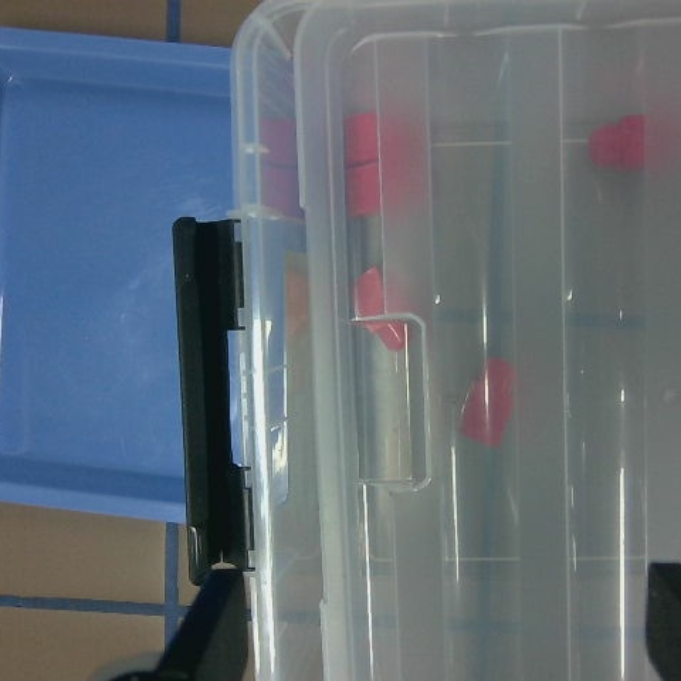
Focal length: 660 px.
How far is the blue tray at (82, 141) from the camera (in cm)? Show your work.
Real size ~ 33.5 cm
Edge pixels: (58, 506), (97, 37)
Size in the image = sqrt((97 - 58)**2 + (506 - 37)**2) = 471 px
Depth = focal length * real size / size in the image = 660 * 33.5 / 471 = 46.9 cm
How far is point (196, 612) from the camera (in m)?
0.125
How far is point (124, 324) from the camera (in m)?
0.487
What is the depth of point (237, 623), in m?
0.139
